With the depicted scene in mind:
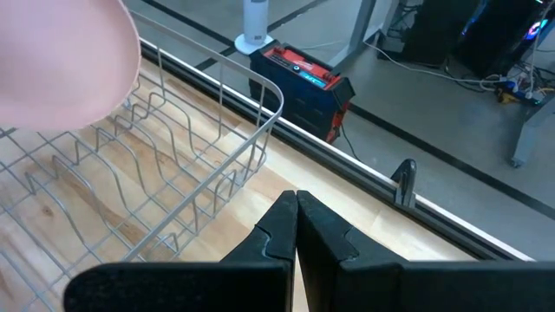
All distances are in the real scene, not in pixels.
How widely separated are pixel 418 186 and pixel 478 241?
1170mm

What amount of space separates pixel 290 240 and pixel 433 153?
1722 mm

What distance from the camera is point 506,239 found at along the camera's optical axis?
1261 millimetres

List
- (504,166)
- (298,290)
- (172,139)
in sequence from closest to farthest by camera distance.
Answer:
(298,290) < (172,139) < (504,166)

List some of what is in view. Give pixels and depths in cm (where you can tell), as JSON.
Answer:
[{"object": "pink plate", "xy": [60, 60], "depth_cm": 27.0}, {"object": "rack wires", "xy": [173, 156]}]

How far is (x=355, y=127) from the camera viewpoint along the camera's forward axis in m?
1.640

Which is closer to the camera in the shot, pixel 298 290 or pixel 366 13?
pixel 298 290

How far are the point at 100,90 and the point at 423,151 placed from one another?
63.88 inches

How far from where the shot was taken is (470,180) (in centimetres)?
145.6

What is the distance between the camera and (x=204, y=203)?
366 millimetres

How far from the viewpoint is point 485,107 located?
1.833 meters

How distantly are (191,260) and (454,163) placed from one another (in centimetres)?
161.2

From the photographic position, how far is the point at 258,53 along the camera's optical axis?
4.437 feet

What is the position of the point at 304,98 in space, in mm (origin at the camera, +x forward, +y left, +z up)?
(1320, -133, 257)

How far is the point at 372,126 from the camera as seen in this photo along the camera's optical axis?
165.4cm

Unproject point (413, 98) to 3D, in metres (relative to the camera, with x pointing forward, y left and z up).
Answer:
(1.842, -0.897, 0.362)

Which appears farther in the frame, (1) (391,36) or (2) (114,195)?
(1) (391,36)

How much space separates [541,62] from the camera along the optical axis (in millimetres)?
2102
